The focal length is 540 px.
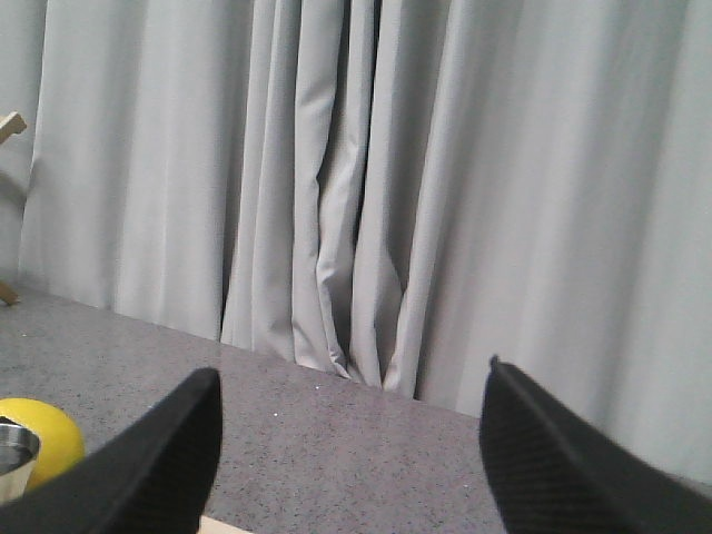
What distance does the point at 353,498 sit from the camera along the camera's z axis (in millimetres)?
474

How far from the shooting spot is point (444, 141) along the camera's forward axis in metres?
0.620

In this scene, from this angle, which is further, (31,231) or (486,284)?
(31,231)

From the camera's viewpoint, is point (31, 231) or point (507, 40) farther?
point (31, 231)

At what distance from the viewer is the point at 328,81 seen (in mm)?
663

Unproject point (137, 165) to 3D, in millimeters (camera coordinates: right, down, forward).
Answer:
(-332, -134, 818)

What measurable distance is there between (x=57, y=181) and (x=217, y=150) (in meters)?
0.275

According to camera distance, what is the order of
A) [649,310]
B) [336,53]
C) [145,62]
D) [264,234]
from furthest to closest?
[145,62], [264,234], [336,53], [649,310]

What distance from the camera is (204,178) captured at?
2.441 feet

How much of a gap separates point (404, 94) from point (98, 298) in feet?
1.855

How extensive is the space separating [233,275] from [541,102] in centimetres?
45.7

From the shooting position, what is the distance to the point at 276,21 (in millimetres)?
660

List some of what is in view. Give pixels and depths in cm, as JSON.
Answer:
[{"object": "lemon", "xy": [60, 437], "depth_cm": 38.5}]

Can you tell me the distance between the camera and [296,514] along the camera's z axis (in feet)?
1.459

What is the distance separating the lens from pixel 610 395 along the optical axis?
62.8 cm

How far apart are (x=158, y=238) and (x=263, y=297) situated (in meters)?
0.206

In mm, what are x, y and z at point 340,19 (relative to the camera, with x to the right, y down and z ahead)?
(-23, -283, 659)

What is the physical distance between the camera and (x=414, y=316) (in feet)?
2.179
